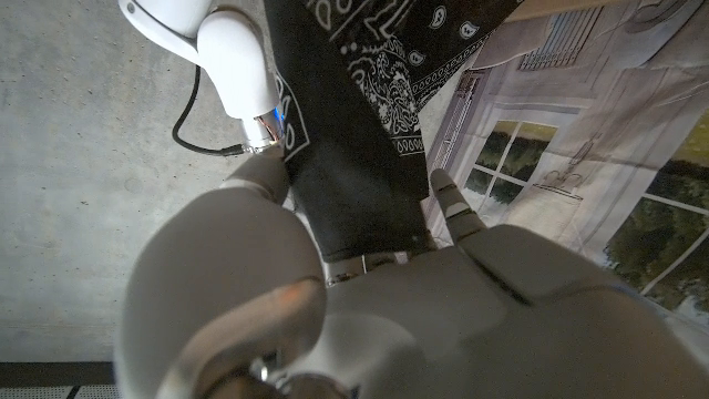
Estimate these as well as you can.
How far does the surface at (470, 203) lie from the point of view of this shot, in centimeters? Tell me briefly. Measured from the camera, the surface at (470, 203) is 69.9 cm away.
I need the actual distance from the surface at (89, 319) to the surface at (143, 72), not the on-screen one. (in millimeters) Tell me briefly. As the crow flies, the surface at (89, 319) to the surface at (143, 72) is 867 mm.
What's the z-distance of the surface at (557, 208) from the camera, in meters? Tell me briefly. The estimated depth of the surface at (557, 208) from the camera is 0.480 m.
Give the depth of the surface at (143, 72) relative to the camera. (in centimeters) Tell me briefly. The surface at (143, 72) is at a depth of 66.5 cm.
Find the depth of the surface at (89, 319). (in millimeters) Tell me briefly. In this image, the depth of the surface at (89, 319) is roughly 918 mm.
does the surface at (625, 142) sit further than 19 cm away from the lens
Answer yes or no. yes
